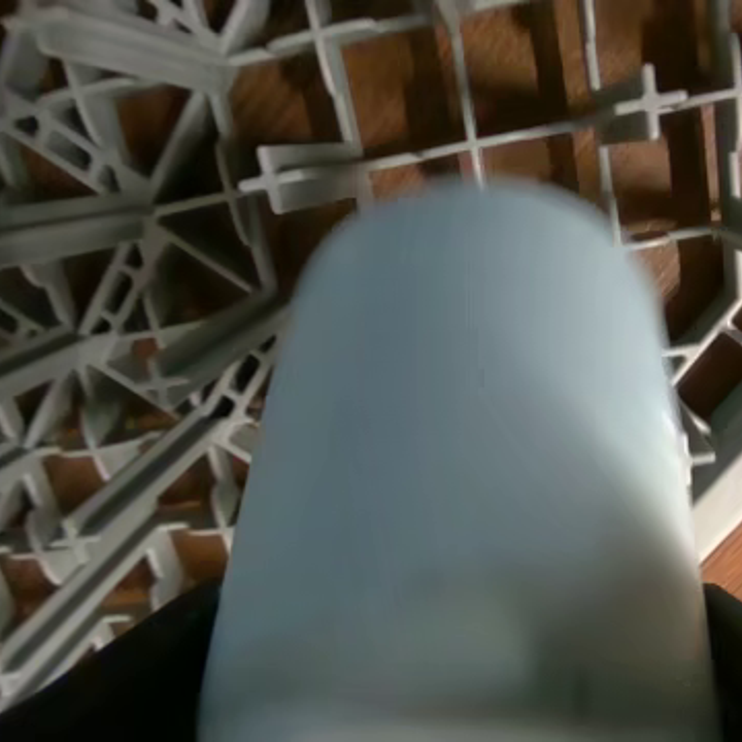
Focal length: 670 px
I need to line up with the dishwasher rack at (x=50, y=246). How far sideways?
left 13.8 cm
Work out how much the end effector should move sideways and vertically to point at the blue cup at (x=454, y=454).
left 0.0 cm, up 3.0 cm
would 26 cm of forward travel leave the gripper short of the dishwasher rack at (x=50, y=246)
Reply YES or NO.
NO
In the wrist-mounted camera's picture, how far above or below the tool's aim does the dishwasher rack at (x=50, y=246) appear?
up 1.6 cm
